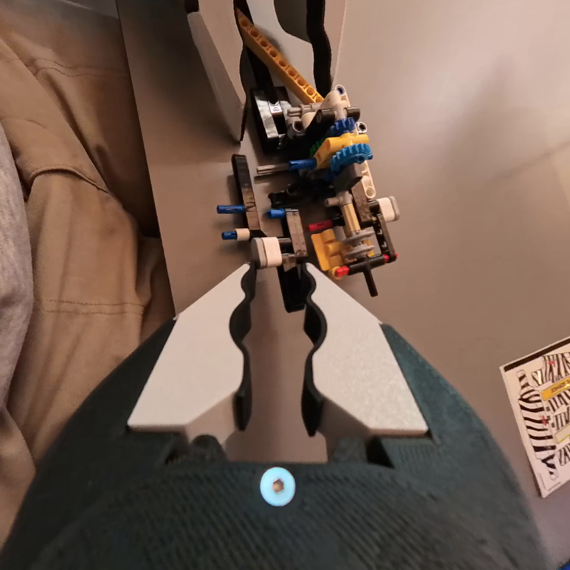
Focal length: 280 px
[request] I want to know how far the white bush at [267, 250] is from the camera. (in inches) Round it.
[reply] About 6 in.
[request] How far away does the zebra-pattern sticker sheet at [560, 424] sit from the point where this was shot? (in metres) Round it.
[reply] 0.24 m, roughly.
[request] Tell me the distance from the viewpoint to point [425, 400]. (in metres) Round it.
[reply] About 0.07 m from the camera.
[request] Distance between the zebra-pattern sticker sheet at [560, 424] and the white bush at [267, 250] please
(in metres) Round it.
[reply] Close to 0.29 m.
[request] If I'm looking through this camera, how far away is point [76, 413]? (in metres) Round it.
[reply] Depth: 0.06 m.
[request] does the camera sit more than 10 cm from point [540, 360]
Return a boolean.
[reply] true
